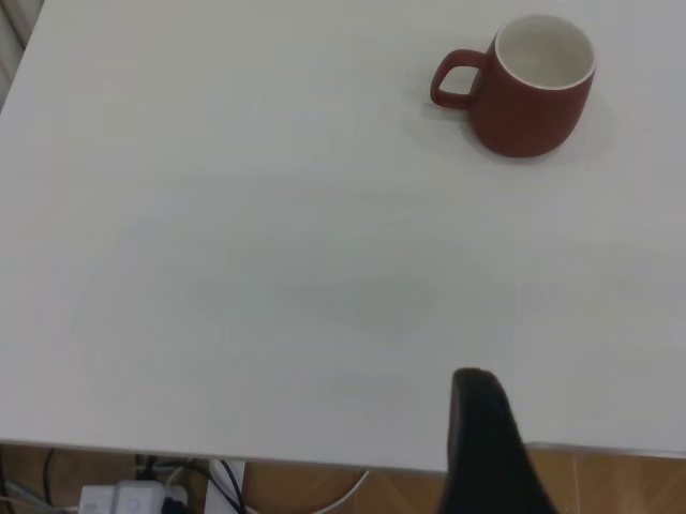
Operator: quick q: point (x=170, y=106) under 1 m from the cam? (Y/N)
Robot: Y
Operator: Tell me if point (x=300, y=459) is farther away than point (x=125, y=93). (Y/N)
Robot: N
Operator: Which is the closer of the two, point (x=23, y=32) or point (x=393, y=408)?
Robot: Between point (x=393, y=408) and point (x=23, y=32), the nearer to the camera turns out to be point (x=393, y=408).
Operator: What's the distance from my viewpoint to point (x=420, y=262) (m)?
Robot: The distance from the camera to point (x=420, y=262) is 0.521 m.
